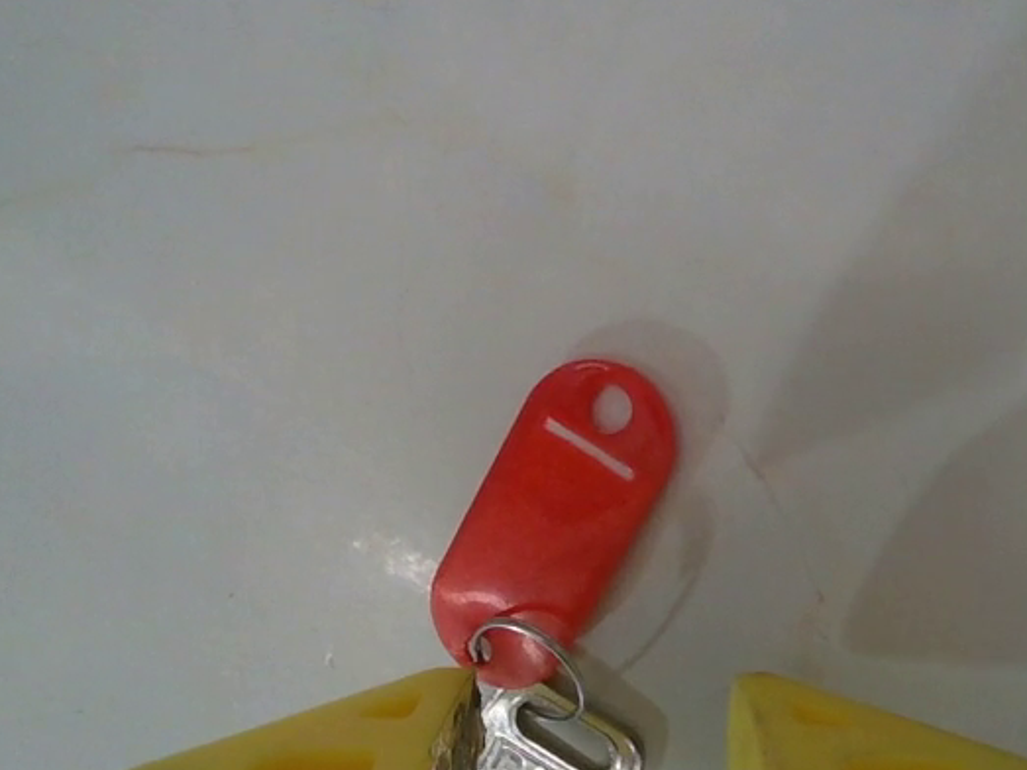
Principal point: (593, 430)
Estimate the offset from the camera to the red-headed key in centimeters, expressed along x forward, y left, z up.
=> 10.4, 0.3, -0.9
